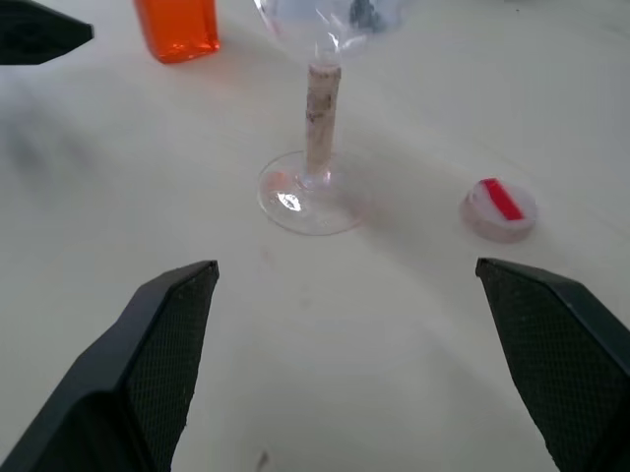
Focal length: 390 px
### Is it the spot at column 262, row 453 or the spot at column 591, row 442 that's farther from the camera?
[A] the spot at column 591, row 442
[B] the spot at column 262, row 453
[B]

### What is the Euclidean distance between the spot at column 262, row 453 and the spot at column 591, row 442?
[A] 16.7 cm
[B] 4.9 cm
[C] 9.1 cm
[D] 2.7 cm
[C]

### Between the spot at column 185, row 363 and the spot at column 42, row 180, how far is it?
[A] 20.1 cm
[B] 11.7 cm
[A]

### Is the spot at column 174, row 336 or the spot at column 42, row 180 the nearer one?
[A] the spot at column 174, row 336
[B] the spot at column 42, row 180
[A]

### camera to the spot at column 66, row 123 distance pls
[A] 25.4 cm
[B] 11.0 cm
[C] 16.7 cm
[A]

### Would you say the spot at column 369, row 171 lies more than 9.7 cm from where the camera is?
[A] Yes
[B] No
[A]

